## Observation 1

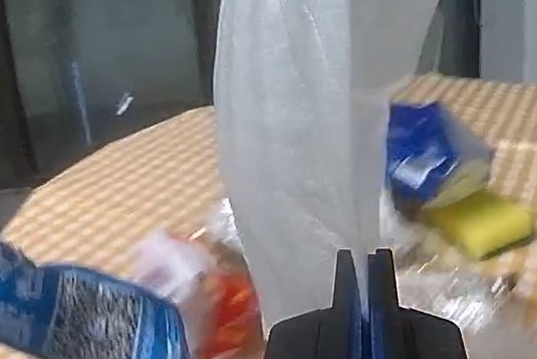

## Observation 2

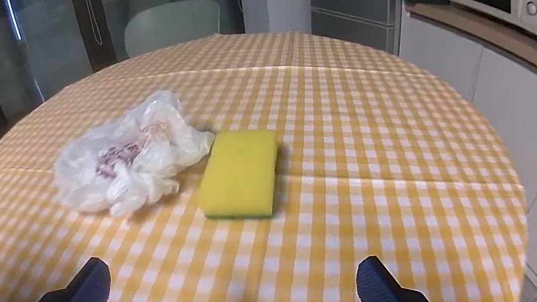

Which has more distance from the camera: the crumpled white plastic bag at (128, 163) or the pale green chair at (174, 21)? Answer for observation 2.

I think the pale green chair.

